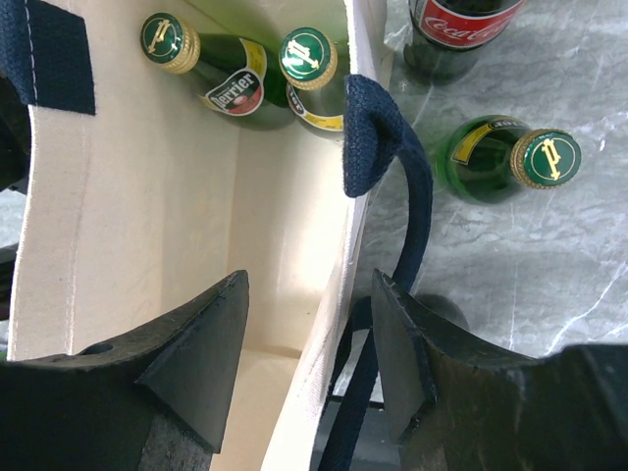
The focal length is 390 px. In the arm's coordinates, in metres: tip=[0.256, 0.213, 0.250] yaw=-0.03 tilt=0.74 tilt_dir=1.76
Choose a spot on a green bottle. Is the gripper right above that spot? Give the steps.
Green bottle: pixel (234, 74)
Going straight down, the gripper lands at: (367, 215)
Offset right in the image: about -0.075 m
Offset up in the image: about 0.106 m
Image right, in the arm's axes = (cos(yaw), sin(yaw)) = (cos(-0.03), sin(-0.03)) = (1.000, -0.030)
Image up, in the arm's axes = (-sin(yaw), cos(yaw)) = (0.030, 1.000)
Move = offset right * image right + offset up * image up = -0.075 * (1.000, -0.030) + 0.106 * (0.030, 1.000) = (-0.072, 0.108) m
New position = tip + move = (0.256, 0.213) + (-0.072, 0.108) = (0.184, 0.321) m
Length of the move = sqrt((-0.072)^2 + 0.108^2) = 0.130 m
Lined up (within 0.02 m)? 0.130 >= 0.02, so no
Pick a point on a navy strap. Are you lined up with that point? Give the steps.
Navy strap: pixel (44, 48)
Going straight down, the gripper lands at: (367, 215)
Offset right in the image: about -0.116 m
Offset up in the image: about 0.095 m
Image right, in the arm's axes = (cos(yaw), sin(yaw)) = (cos(-0.03), sin(-0.03)) = (1.000, -0.030)
Image up, in the arm's axes = (-sin(yaw), cos(yaw)) = (0.030, 1.000)
Move = offset right * image right + offset up * image up = -0.116 * (1.000, -0.030) + 0.095 * (0.030, 1.000) = (-0.113, 0.098) m
New position = tip + move = (0.256, 0.213) + (-0.113, 0.098) = (0.143, 0.311) m
Length of the move = sqrt((-0.113)^2 + 0.098^2) = 0.150 m
Lined up (within 0.02 m)? 0.150 >= 0.02, so no
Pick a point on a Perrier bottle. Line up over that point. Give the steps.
Perrier bottle: pixel (315, 63)
Going straight down, the gripper lands at: (367, 215)
Offset right in the image: about -0.009 m
Offset up in the image: about 0.095 m
Image right, in the arm's axes = (cos(yaw), sin(yaw)) = (cos(-0.03), sin(-0.03)) = (1.000, -0.030)
Image up, in the arm's axes = (-sin(yaw), cos(yaw)) = (0.030, 1.000)
Move = offset right * image right + offset up * image up = -0.009 * (1.000, -0.030) + 0.095 * (0.030, 1.000) = (-0.006, 0.095) m
New position = tip + move = (0.256, 0.213) + (-0.006, 0.095) = (0.250, 0.308) m
Length of the move = sqrt((-0.006)^2 + 0.095^2) = 0.095 m
Lined up before the move (within 0.02 m)? 0.095 >= 0.02, so no
